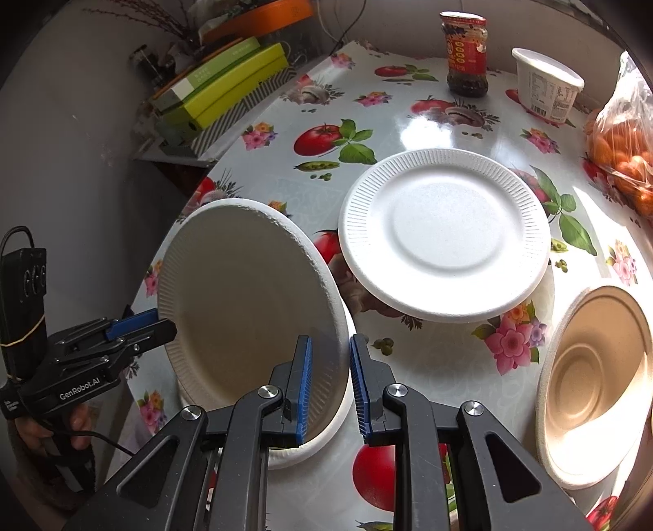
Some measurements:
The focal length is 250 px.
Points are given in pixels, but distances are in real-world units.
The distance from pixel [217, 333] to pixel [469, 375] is 7.0 inches.
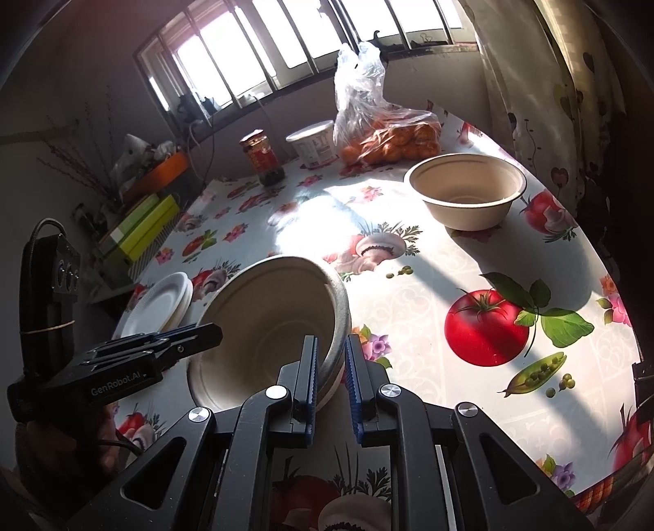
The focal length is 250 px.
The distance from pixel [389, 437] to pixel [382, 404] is 0.5 inches.
